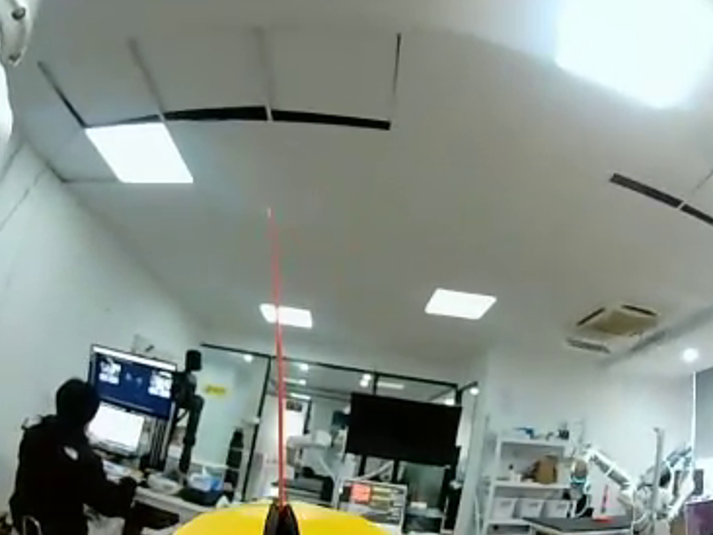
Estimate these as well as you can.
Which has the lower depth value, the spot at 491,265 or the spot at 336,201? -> The spot at 336,201
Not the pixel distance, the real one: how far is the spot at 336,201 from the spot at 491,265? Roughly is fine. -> 1.3 meters
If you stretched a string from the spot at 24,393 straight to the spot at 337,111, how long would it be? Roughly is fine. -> 2.9 meters
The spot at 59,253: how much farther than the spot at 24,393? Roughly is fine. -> 0.4 meters
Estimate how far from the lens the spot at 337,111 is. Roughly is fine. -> 1.9 meters
